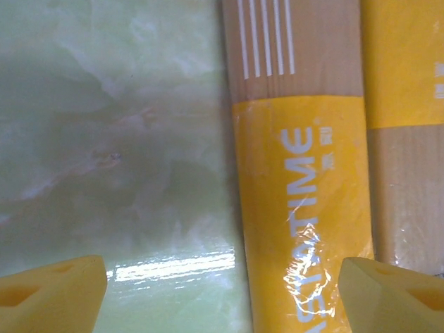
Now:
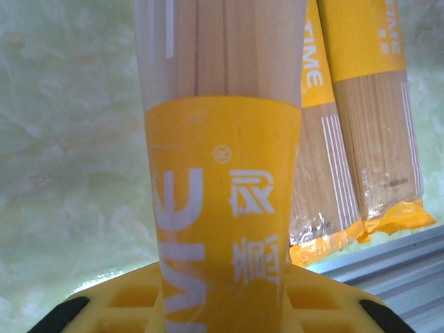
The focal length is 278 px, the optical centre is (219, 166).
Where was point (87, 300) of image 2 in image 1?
on the gripper
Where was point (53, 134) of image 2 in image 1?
[135, 99]
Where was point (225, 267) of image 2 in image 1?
moved
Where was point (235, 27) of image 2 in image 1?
moved
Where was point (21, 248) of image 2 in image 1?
[64, 256]
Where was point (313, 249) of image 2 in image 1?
hidden
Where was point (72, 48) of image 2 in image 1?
out of view
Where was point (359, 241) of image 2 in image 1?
out of view
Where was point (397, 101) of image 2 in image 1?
out of view
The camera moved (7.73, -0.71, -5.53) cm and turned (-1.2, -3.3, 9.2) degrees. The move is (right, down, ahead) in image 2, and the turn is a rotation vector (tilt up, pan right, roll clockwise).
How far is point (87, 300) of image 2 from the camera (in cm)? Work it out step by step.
In image 1: it moves with the camera, so can't triangulate
Estimated depth ~ 6.3 cm
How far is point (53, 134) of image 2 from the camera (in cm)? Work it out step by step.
In image 1: (135, 99)
Lens distortion: small
Corrected for the turn = (135, 99) rotated by (1.2, 3.3, -9.2) degrees = (142, 107)
Shift in x = 142 - 53 = 89 px
Pixels from centre = 142 - 219 = -77 px
Depth = (focal length * move right - pixels from centre * move ahead) / shift = (278 * 7.73 - (-77) * (-5.53)) / 89 = (2148.94 - 425.81) / 89 = 1723.13 / 89 = 19.4 cm
